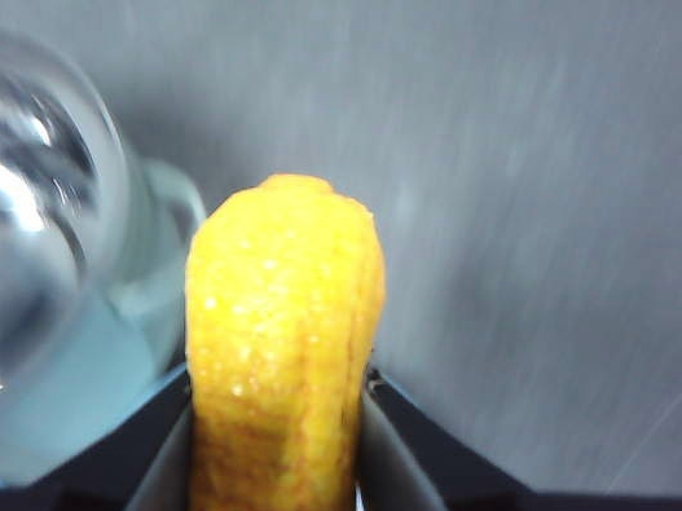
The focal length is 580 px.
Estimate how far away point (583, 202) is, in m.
0.387
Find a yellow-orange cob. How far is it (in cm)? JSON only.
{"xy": [284, 361], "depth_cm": 9.8}
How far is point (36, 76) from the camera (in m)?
0.301
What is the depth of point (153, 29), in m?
0.482
